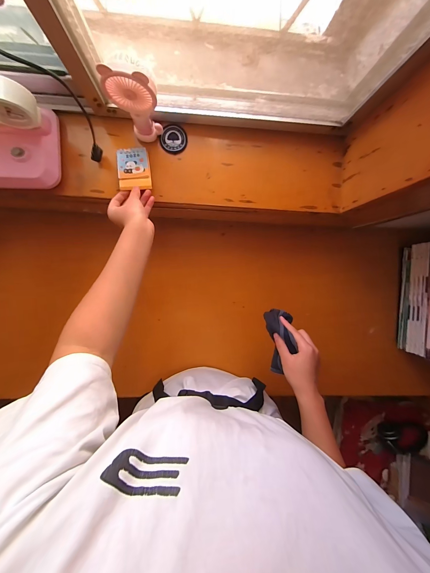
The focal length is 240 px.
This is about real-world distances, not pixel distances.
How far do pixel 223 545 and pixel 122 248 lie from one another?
36.5 cm

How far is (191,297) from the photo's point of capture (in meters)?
0.674

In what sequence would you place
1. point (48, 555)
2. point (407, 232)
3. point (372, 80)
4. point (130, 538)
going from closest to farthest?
1. point (48, 555)
2. point (130, 538)
3. point (372, 80)
4. point (407, 232)

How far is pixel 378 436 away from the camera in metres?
0.967

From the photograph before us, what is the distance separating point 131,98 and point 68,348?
397 millimetres

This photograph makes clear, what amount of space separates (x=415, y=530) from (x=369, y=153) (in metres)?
0.594

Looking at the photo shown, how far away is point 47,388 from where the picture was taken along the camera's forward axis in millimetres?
261

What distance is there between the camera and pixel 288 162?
53.8 cm

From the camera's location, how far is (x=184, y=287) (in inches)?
26.26

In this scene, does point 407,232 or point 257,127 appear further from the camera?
point 407,232

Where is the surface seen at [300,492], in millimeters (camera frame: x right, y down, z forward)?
(83, 201, 230)

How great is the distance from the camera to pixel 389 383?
0.704 meters

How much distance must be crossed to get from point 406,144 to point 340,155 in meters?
0.174

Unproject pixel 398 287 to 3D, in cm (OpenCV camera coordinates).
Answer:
(53.8, 0.2, 69.1)

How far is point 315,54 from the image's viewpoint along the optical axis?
1.886 ft

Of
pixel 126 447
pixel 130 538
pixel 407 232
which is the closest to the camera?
pixel 130 538

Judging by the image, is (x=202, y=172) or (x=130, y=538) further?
(x=202, y=172)

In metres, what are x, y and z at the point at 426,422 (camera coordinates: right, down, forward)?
(0.869, 0.558, 0.969)

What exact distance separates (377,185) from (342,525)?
0.497m

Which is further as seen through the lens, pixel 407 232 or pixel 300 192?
pixel 407 232

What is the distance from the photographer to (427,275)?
1.974ft

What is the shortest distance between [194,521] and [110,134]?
682 mm

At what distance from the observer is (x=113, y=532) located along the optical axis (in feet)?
0.525
